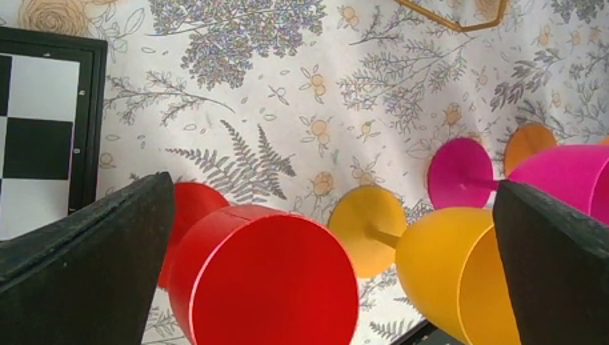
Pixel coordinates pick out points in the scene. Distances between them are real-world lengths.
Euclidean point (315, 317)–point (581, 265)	20 centimeters
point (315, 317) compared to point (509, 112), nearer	point (315, 317)
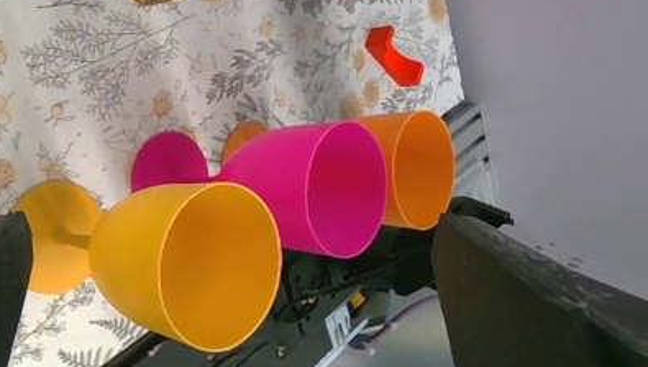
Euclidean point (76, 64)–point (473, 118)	57 centimeters
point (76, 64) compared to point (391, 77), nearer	point (76, 64)
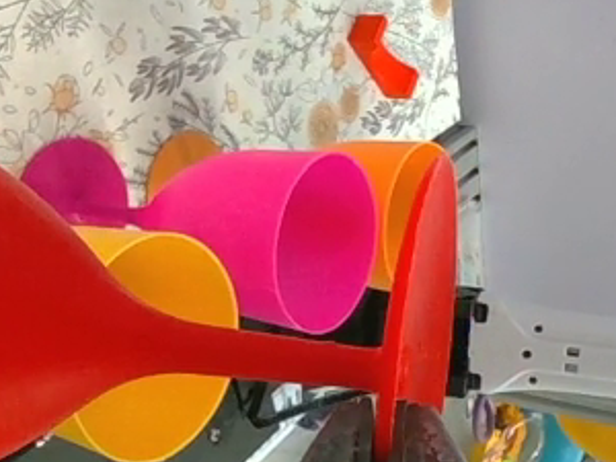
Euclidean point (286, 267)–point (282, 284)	1 centimeter
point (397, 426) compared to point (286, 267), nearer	point (397, 426)
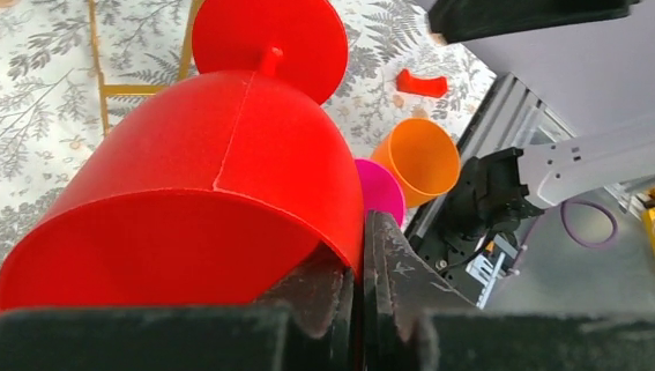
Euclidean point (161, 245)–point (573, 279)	72 centimeters
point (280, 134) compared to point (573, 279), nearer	point (280, 134)
